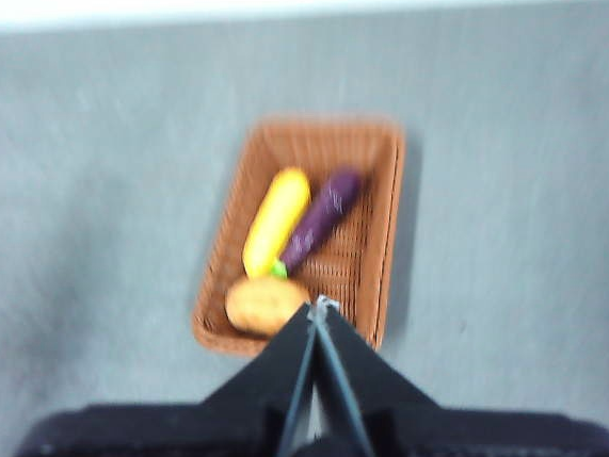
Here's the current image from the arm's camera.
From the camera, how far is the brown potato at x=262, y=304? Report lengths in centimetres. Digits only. 48
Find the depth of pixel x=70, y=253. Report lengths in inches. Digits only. 25
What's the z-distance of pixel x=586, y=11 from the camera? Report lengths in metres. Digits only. 0.69
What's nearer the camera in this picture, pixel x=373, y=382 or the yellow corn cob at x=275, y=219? pixel x=373, y=382
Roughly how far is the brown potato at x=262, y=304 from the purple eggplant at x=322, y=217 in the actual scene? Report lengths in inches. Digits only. 5
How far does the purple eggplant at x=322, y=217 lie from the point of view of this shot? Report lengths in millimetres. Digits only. 533
